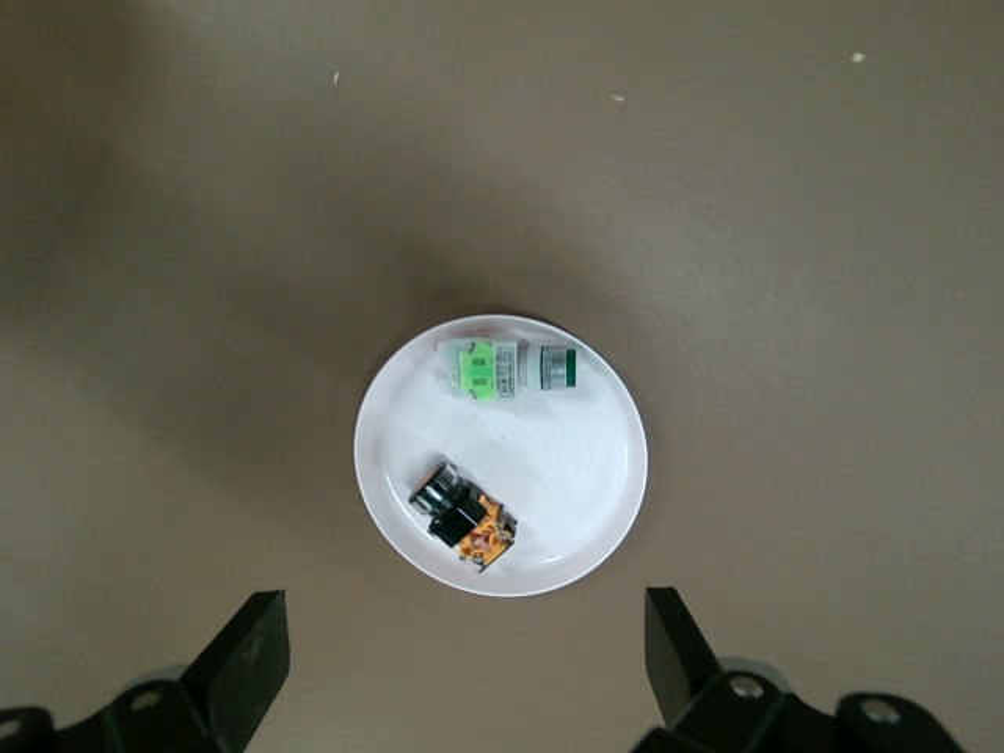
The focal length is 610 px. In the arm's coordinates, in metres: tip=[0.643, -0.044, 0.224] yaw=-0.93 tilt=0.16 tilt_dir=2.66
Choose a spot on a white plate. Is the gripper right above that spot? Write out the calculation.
White plate: at (562, 455)
Spot straight below the gripper: (536, 408)
Error right in the image ≈ 0.017 m
Error up in the image ≈ -0.031 m
Image right, in the arm's axes = (cos(yaw), sin(yaw)) = (cos(-0.93), sin(-0.93)) = (0.598, -0.802)
Image up, in the arm's axes = (-sin(yaw), cos(yaw)) = (0.802, 0.598)
Move = error right × image right + error up × image up = 0.017 × (0.598, -0.802) + (-0.031) × (0.802, 0.598) = (-0.015, -0.032) m
Goal = tip + move = (0.643, -0.044) + (-0.015, -0.032) = (0.628, -0.076) m
Length of the move = √((-0.015)² + (-0.032)²) = 0.035 m
Lined up (within 0.02 m)? 0.035 ≥ 0.02, so no
